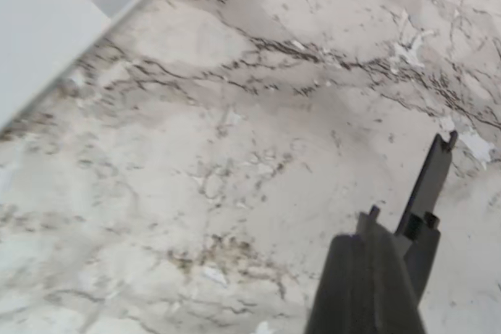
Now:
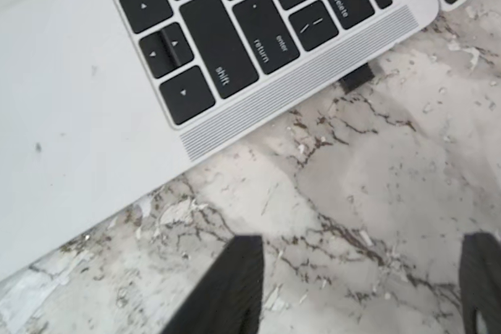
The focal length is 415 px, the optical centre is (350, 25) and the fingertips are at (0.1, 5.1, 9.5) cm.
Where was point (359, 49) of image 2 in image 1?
out of view
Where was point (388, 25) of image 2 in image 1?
out of view
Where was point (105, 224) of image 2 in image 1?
[38, 105]
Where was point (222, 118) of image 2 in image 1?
out of view
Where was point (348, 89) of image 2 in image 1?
out of view
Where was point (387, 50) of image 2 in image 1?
out of view
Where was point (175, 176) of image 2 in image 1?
[97, 42]
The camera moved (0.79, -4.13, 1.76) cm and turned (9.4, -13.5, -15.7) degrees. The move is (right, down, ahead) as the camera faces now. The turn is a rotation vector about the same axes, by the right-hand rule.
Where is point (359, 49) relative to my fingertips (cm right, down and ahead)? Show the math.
Same point in image 1: out of view, so can't triangulate
Depth ≈ 17.4 cm
Right of the camera = (x − centre x) × depth ÷ focal length = (359 − 350) × 17.4 ÷ 415 = 0.4 cm
Down from the camera = (y − centre y) × depth ÷ focal length = (49 − 25) × 17.4 ÷ 415 = 1.0 cm
From the fingertips = (right, down, depth) − fingertips = (0.4, 1.0, 17.4) − (0.1, 5.1, 9.5) = (0.3, -4.1, 7.9) cm
Between the fingers? no
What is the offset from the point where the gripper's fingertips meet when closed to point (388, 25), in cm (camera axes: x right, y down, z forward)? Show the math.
Same point in image 1: out of view, so can't triangulate
Depth ≈ 17.8 cm
Right of the camera = (x − centre x) × depth ÷ focal length = (388 − 350) × 17.8 ÷ 415 = 1.6 cm
Down from the camera = (y − centre y) × depth ÷ focal length = (25 − 25) × 17.8 ÷ 415 = 0.0 cm
From the fingertips = (right, down, depth) − fingertips = (1.6, 0.0, 17.8) − (0.1, 5.1, 9.5) = (1.5, -5.1, 8.3) cm
Between the fingers? no
